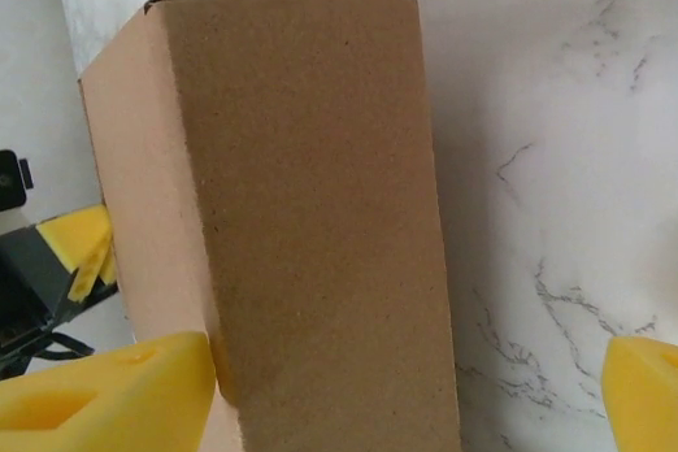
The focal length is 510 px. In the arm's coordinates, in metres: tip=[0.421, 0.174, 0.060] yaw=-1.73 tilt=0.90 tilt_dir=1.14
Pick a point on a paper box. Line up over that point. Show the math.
Paper box: pixel (314, 235)
Where the gripper would land: (558, 286)
Offset right in the picture ≈ -0.017 m
Offset up in the picture ≈ 0.022 m
Picture right, in the arm's axes = (cos(yaw), sin(yaw)) = (cos(-1.73), sin(-1.73)) = (-0.159, -0.987)
Picture up, in the arm's axes = (-sin(yaw), cos(yaw)) = (0.987, -0.159)
Move = offset right × picture right + offset up × picture up = -0.017 × (-0.159, -0.987) + 0.022 × (0.987, -0.159) = (0.024, 0.013) m
New position = tip + move = (0.421, 0.174) + (0.024, 0.013) = (0.445, 0.187) m
Length of the move = √(0.024² + 0.013²) = 0.027 m
Already lined up (within 0.02 m)? 0.027 ≥ 0.02, so no
